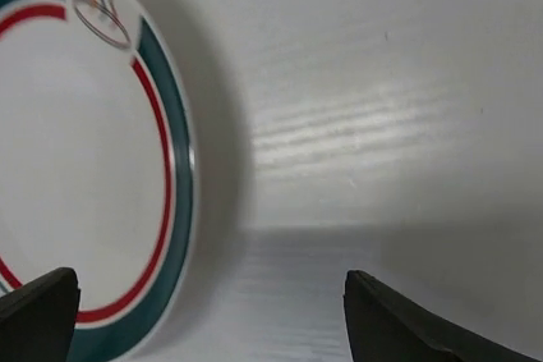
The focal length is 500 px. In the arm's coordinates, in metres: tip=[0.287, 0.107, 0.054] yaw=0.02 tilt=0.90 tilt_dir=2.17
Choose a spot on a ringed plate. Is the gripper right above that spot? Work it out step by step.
Ringed plate: pixel (59, 156)
Where the gripper would land: (268, 258)
Error right in the picture ≈ -0.102 m
Error up in the picture ≈ 0.033 m
Picture right, in the arm's axes = (cos(yaw), sin(yaw)) = (cos(0.02), sin(0.02)) = (1.000, 0.020)
Picture up, in the arm's axes = (-sin(yaw), cos(yaw)) = (-0.020, 1.000)
Move = error right × picture right + error up × picture up = -0.102 × (1.000, 0.020) + 0.033 × (-0.020, 1.000) = (-0.103, 0.031) m
Goal = tip + move = (0.287, 0.107) + (-0.103, 0.031) = (0.184, 0.138) m
Distance to move = √((-0.103)² + 0.031²) = 0.108 m
Lined up (within 0.02 m)? 0.108 ≥ 0.02, so no
